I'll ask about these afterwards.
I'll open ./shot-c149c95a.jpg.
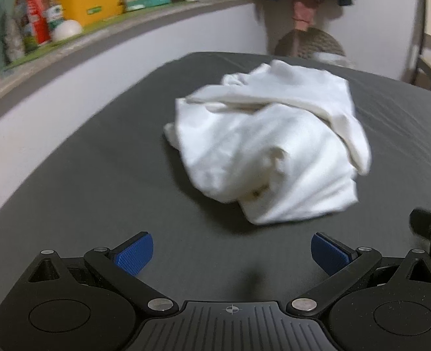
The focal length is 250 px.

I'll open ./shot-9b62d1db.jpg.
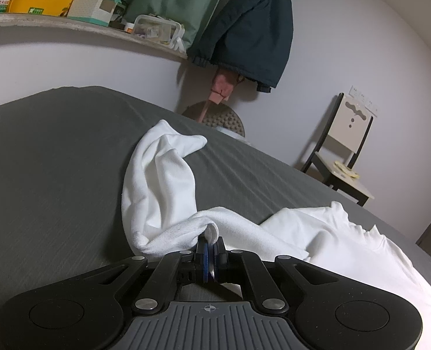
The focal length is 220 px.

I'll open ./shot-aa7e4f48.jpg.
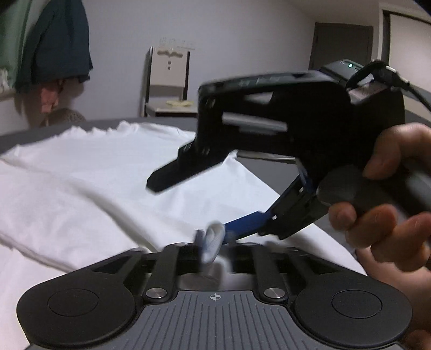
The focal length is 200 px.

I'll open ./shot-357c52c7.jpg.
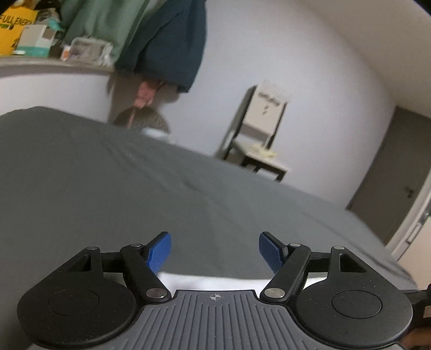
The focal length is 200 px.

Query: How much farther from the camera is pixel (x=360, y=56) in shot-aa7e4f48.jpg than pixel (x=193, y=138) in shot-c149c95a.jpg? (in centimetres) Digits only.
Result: 135.6
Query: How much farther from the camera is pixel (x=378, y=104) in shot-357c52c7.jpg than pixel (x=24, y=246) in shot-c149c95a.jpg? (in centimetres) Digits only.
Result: 169.2
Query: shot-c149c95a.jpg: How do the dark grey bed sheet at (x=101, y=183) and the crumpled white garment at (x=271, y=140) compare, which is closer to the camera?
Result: crumpled white garment
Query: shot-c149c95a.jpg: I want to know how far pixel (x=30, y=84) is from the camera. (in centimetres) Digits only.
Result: 32.0
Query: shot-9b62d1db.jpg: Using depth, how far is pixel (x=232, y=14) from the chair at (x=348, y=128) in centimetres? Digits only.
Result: 119.8
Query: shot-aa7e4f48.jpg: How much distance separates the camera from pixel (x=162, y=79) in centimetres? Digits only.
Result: 156.7
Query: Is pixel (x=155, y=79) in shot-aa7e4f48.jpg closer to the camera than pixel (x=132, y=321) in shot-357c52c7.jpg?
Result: No
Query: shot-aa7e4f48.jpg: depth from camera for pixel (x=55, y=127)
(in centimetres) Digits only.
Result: 46.6
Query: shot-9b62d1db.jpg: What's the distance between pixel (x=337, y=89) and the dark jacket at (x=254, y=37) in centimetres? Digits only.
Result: 85.1
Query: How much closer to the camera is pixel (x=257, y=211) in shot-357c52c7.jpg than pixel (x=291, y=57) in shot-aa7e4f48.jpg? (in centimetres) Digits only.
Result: 177.5
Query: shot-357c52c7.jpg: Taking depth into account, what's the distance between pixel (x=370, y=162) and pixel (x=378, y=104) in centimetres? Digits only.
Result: 87.2
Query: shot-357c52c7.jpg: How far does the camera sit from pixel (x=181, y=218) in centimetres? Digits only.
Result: 32.4
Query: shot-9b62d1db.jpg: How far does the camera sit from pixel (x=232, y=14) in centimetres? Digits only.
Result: 97.4
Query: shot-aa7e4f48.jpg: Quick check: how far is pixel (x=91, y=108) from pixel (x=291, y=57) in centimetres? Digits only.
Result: 251.1
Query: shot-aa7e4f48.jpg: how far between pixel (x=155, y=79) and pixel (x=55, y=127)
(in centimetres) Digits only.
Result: 131.6
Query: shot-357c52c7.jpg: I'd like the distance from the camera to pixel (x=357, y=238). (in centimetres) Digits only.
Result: 58.3
